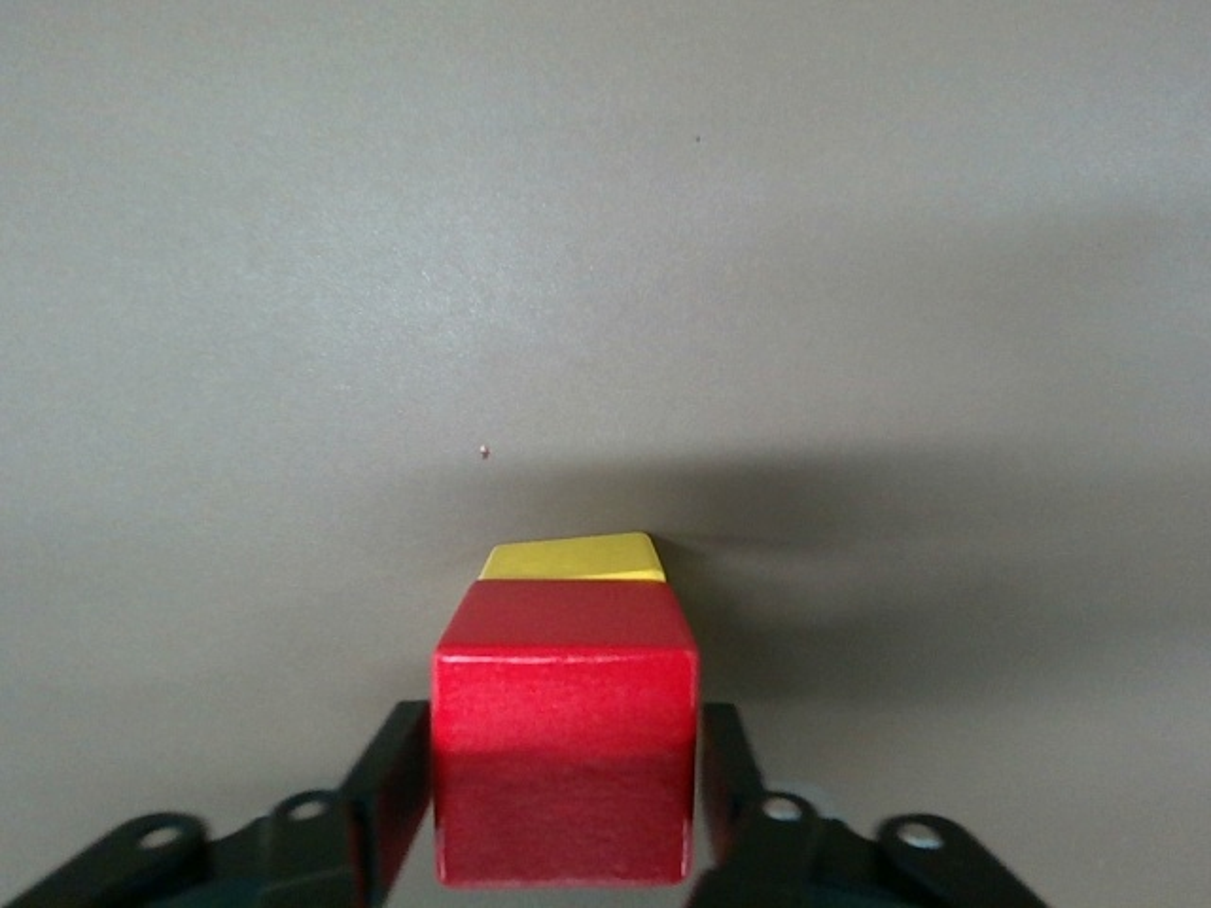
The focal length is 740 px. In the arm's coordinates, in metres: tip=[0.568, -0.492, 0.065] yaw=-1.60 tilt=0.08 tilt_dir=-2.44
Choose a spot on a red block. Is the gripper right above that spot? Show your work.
Red block: at (564, 680)
Going straight down, the gripper lands at: (565, 739)
Offset right in the image ≈ 0.001 m
Offset up in the image ≈ 0.025 m
Image right, in the arm's axes = (cos(yaw), sin(yaw)) = (cos(-1.60), sin(-1.60)) = (-0.029, -1.000)
Image up, in the arm's axes = (-sin(yaw), cos(yaw)) = (1.000, -0.029)
Move = offset right · image right + offset up · image up = 0.001 · (-0.029, -1.000) + 0.025 · (1.000, -0.029) = (0.025, -0.002) m
Target = tip + move = (0.568, -0.492) + (0.025, -0.002) = (0.593, -0.494) m
Distance to move = √(0.025² + (-0.002)²) = 0.025 m
Lined up (within 0.02 m)? 0.025 ≥ 0.02, so no
